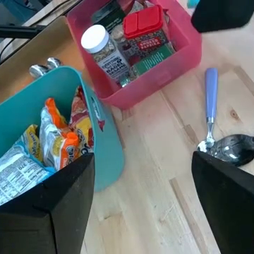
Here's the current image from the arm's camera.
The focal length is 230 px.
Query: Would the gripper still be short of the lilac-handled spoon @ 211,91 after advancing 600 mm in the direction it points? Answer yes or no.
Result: No.
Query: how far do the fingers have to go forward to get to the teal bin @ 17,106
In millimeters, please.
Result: Around 293 mm forward.
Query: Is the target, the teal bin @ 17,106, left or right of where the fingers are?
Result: Confirmed: left.
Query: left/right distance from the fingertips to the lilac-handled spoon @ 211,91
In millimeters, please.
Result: About 120 mm right, I think.
